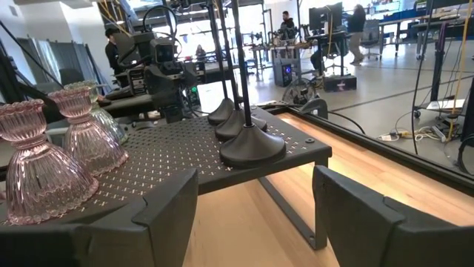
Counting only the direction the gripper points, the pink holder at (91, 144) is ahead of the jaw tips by 0.139 metres.
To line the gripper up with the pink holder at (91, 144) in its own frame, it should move 0.165 metres left and 0.044 metres down.
